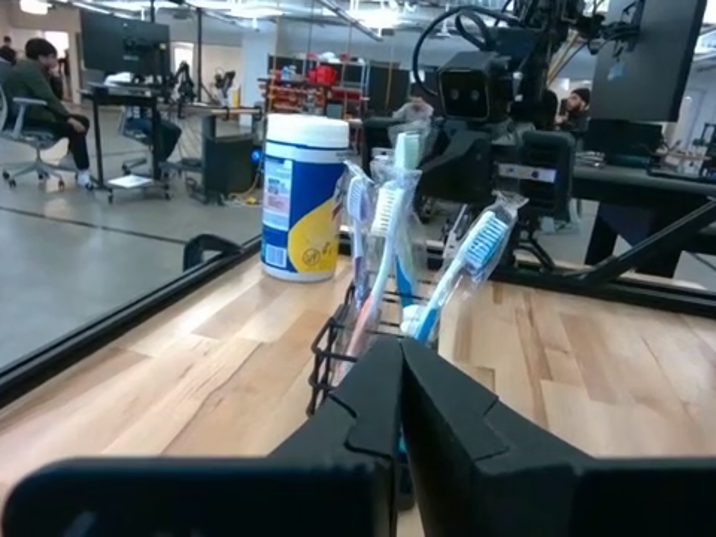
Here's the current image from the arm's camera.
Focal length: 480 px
distance camera to the spot at pixel x=506, y=78 = 34.6 centimetres
the spot at pixel x=674, y=482 camera range = 3.5 centimetres
lens-to-spot at pixel x=221, y=448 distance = 26.0 centimetres
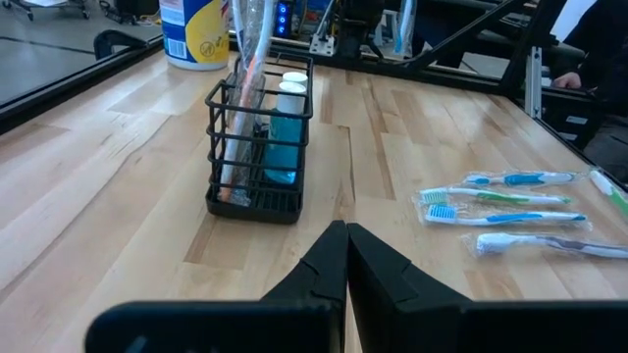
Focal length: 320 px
distance camera to the spot at pixel x=38, y=261 = 16.5 centimetres
the spot at pixel x=313, y=287 camera range = 6.2 centimetres
lens-to-spot at pixel x=156, y=248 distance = 18.3 centimetres
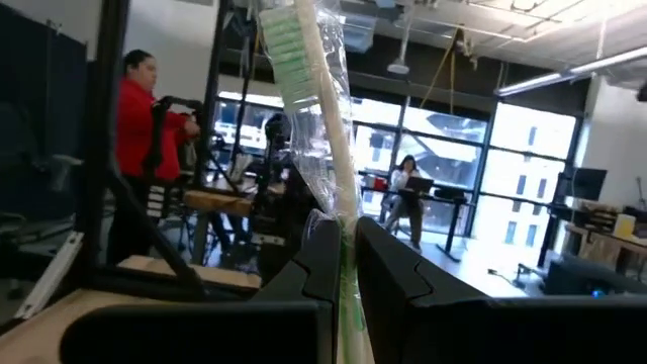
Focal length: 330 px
distance camera to the spot at pixel x=563, y=106 = 451.4 centimetres
the spot at pixel x=101, y=50 camera range = 57.3 centimetres
lens-to-spot at pixel x=189, y=79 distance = 341.2 centimetres
